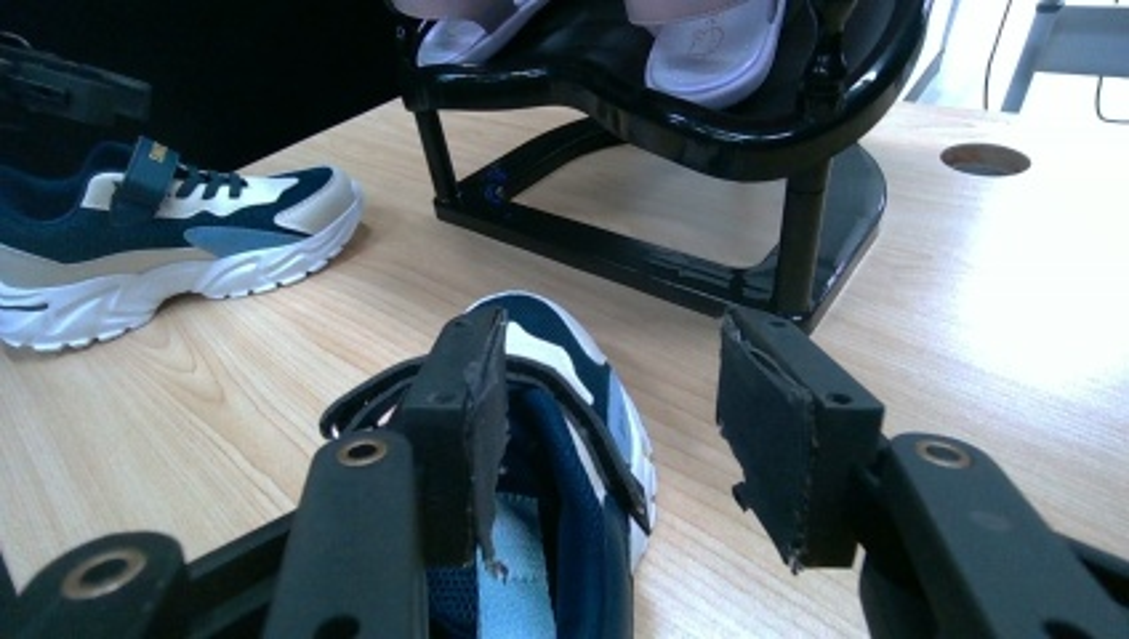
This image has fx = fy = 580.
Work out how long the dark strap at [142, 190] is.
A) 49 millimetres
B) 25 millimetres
A) 49 millimetres
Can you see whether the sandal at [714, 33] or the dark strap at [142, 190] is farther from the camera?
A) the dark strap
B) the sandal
A) the dark strap
